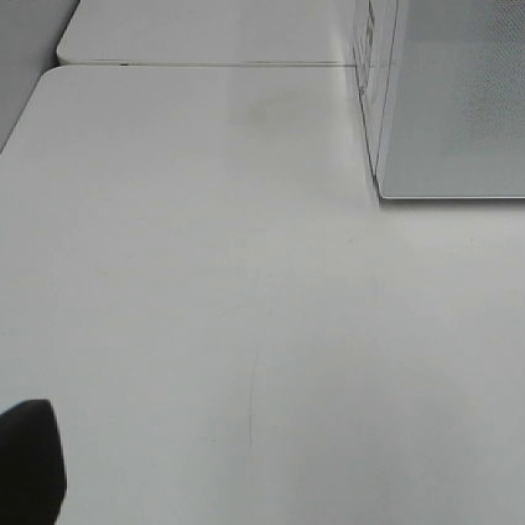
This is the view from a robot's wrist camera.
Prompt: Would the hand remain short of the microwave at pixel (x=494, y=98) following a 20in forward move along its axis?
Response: no

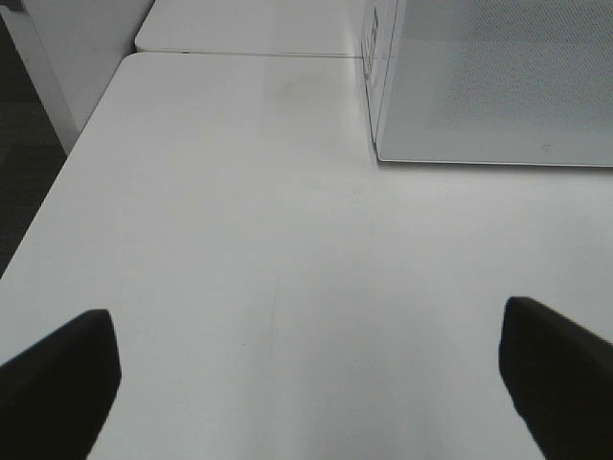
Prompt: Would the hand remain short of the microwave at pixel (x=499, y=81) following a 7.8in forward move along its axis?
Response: yes

